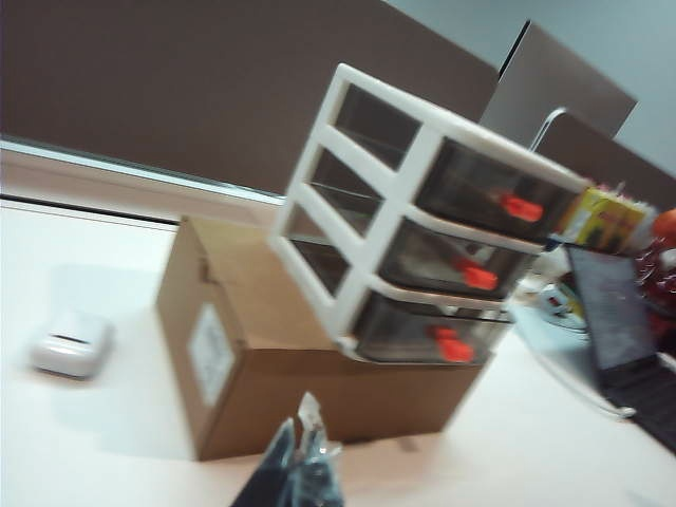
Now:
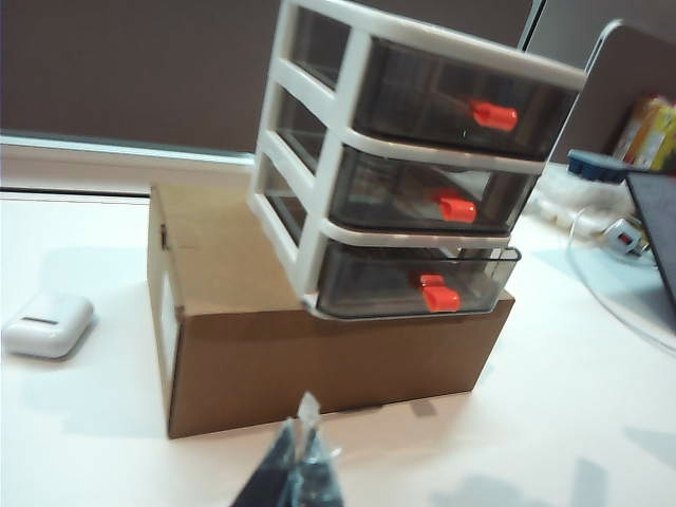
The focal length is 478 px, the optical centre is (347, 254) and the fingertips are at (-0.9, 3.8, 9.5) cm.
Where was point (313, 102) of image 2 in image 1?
[367, 172]
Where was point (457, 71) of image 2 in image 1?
[500, 170]
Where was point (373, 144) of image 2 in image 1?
[428, 220]
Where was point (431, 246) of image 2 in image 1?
[442, 304]
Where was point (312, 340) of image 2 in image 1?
[339, 378]
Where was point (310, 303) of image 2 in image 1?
[346, 345]
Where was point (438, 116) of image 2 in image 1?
[479, 203]
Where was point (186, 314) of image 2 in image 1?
[249, 347]
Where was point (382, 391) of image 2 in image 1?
[379, 427]
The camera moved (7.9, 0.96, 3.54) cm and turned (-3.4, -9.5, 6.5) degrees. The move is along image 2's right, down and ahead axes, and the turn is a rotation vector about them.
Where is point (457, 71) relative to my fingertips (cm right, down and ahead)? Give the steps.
Same point in image 1: (500, 170)
Lens distortion: small
With the camera's turn undone = (500, 170) rotated by (3.4, 9.5, -6.5) degrees = (582, 110)
Parallax in x = 582 − 457 = 125 px
Pixels from centre = 582 − 347 = 235 px
Depth = (focal length × move right − pixels from centre × move ahead) ÷ parallax = (478 × 7.9 − 235 × 3.54) ÷ 125 = (3776.2 − 831.9) ÷ 125 = 2944.3 ÷ 125 = 23.6 cm
Right of the camera = (x − centre x) × depth ÷ focal length = (457 − 347) × 23.6 ÷ 478 = 5.4 cm
Down from the camera = (y − centre y) × depth ÷ focal length = (71 − 254) × 23.6 ÷ 478 = -9.0 cm
From the fingertips = (right, down, depth) − fingertips = (5.4, -9.0, 23.6) − (-0.9, 3.8, 9.5) = (6.3, -12.8, 14.1) cm
Is that point where the fingertips would close? no
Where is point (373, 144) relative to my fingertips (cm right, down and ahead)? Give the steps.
Same point in image 1: (428, 220)
Lens distortion: small
With the camera's turn undone = (428, 220) rotated by (3.4, 9.5, -6.5) degrees = (507, 175)
Parallax in x = 507 − 373 = 134 px
Pixels from centre = 507 − 347 = 160 px
Depth = (focal length × move right − pixels from centre × move ahead) ÷ parallax = (478 × 7.9 − 160 × 3.54) ÷ 134 = (3776.2 − 566.4) ÷ 134 = 3209.8 ÷ 134 = 24.0 cm
Right of the camera = (x − centre x) × depth ÷ focal length = (373 − 347) × 24.0 ÷ 478 = 1.3 cm
Down from the camera = (y − centre y) × depth ÷ focal length = (144 − 254) × 24.0 ÷ 478 = -5.5 cm
From the fingertips = (right, down, depth) − fingertips = (1.3, -5.5, 24.0) − (-0.9, 3.8, 9.5) = (2.2, -9.3, 14.5) cm
Is that point where the fingertips would close? no
